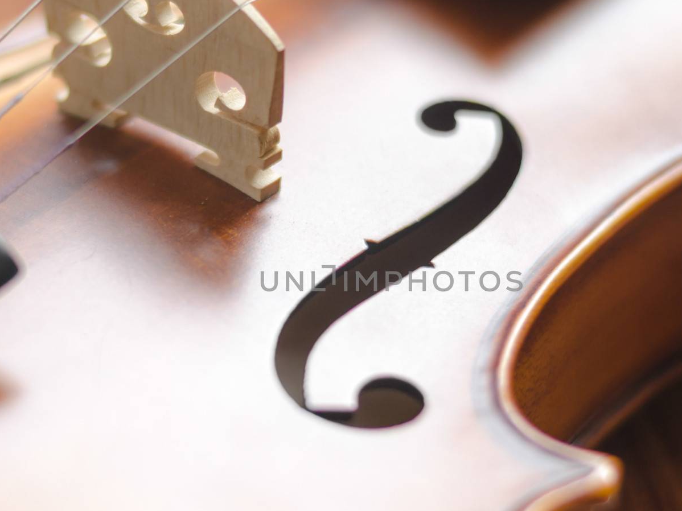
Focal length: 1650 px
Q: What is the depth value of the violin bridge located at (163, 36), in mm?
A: Somewhere near 217 millimetres.
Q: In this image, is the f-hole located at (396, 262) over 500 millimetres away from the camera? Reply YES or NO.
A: NO
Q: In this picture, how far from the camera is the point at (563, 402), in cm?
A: Its depth is about 23.2 centimetres.
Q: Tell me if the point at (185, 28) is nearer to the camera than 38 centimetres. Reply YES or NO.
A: YES
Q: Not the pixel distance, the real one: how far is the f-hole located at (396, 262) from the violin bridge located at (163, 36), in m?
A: Just about 0.043 metres.
